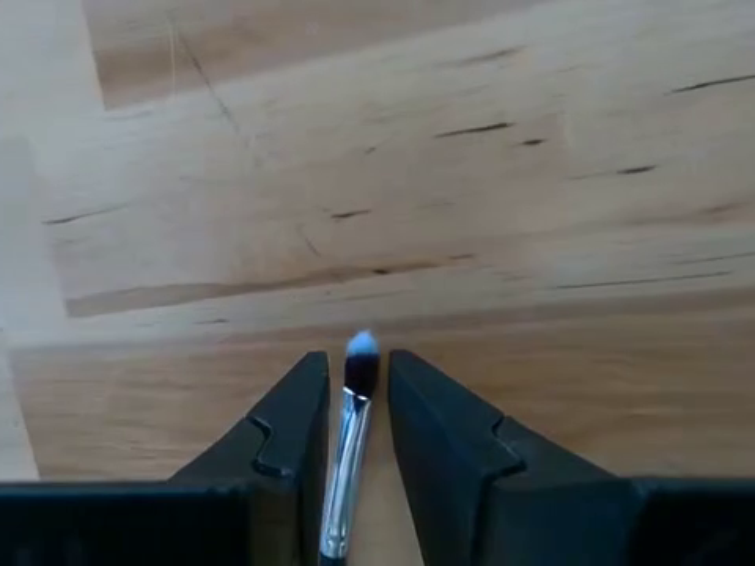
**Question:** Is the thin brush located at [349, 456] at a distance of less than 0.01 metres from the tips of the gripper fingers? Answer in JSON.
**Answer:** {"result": false}

